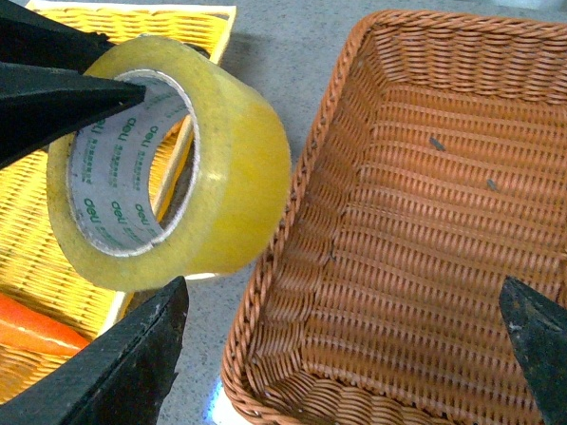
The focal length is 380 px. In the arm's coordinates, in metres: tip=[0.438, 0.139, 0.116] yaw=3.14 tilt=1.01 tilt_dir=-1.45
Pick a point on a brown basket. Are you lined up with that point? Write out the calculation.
Brown basket: pixel (286, 254)
Going straight down, the gripper lands at: (367, 354)
Error right in the picture: about -0.051 m
Error up in the picture: about 0.065 m
Picture right, in the arm's axes = (cos(yaw), sin(yaw)) = (cos(3.14), sin(3.14)) = (-1.000, 0.002)
Picture up, in the arm's axes = (-sin(yaw), cos(yaw)) = (-0.002, -1.000)
Move = error right * picture right + error up * picture up = -0.051 * (-1.000, 0.002) + 0.065 * (-0.002, -1.000) = (0.051, -0.065) m
Goal = tip + move = (0.438, 0.139) + (0.051, -0.065) = (0.489, 0.074) m
Distance to move = sqrt(0.051^2 + (-0.065)^2) = 0.083 m
Lined up (within 0.02 m)? 0.083 >= 0.02, so no
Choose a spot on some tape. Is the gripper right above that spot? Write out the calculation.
Tape: pixel (217, 179)
Going straight down, the gripper lands at: (367, 354)
Error right in the picture: about -0.044 m
Error up in the picture: about 0.046 m
Picture right, in the arm's axes = (cos(yaw), sin(yaw)) = (cos(3.14), sin(3.14)) = (-1.000, 0.002)
Picture up, in the arm's axes = (-sin(yaw), cos(yaw)) = (-0.002, -1.000)
Move = error right * picture right + error up * picture up = -0.044 * (-1.000, 0.002) + 0.046 * (-0.002, -1.000) = (0.044, -0.046) m
Goal = tip + move = (0.438, 0.139) + (0.044, -0.046) = (0.482, 0.093) m
Distance to move = sqrt(0.044^2 + (-0.046)^2) = 0.064 m
Lined up (within 0.02 m)? 0.064 >= 0.02, so no
